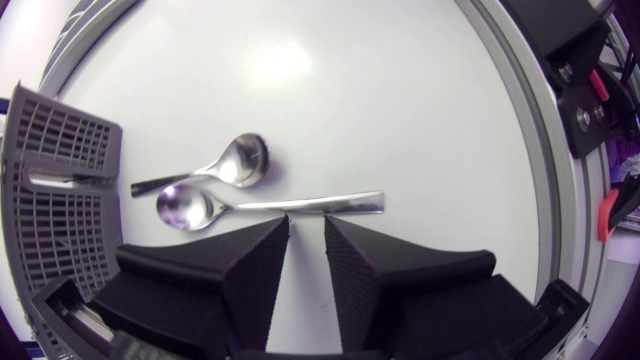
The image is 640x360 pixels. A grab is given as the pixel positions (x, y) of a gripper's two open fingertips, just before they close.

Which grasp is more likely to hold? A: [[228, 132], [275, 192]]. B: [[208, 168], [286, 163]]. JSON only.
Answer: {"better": "A", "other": "slips"}

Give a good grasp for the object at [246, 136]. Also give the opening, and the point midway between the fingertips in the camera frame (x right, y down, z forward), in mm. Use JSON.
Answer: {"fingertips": [[226, 132], [266, 203]], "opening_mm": 47, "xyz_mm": [-35, 1, 118]}

